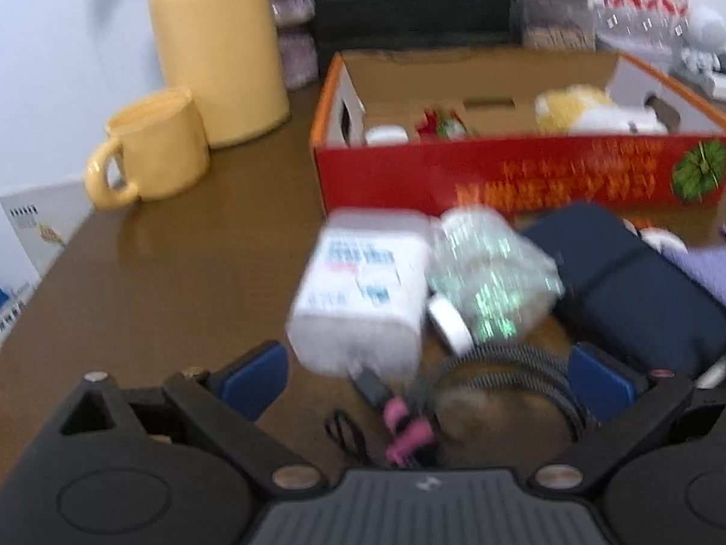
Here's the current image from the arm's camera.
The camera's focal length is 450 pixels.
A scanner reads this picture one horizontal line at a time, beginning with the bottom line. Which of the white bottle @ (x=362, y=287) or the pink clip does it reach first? the pink clip
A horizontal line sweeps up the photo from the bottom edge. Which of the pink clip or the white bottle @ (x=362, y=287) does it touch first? the pink clip
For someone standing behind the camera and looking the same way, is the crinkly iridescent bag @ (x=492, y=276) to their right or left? right
